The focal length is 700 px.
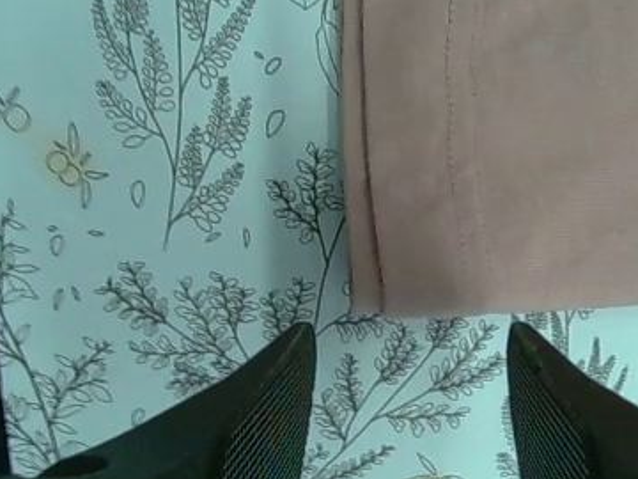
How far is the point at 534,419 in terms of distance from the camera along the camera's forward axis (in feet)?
0.355

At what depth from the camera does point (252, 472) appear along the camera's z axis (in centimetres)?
9.4

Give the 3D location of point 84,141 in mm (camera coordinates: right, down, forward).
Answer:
(-54, -23, 170)

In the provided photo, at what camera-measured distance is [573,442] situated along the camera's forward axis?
82mm

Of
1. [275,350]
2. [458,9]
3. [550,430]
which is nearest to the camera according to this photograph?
[550,430]

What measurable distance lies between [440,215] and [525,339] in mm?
51

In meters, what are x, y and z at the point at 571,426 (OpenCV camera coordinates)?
(0.032, 0.024, 0.085)

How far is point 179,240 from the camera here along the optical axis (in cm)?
17.7

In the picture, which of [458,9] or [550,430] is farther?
[458,9]

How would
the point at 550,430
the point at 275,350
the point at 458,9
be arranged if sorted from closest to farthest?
the point at 550,430, the point at 275,350, the point at 458,9

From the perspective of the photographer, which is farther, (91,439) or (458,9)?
(91,439)

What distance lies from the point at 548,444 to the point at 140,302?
11.6 cm

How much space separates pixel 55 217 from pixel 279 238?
0.173 feet

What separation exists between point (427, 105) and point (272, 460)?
0.094 m

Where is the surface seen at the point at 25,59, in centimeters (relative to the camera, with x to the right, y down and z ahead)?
(-6.4, -4.0, 16.5)

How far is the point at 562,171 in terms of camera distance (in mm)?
171

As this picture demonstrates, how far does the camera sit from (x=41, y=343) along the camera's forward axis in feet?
0.607

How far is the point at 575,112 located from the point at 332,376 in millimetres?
93

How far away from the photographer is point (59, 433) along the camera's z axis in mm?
193

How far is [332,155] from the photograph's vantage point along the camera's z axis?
17.1 centimetres

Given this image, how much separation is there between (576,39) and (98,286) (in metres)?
0.132

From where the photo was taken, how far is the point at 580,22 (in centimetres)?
16.1

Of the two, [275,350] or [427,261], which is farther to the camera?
[427,261]
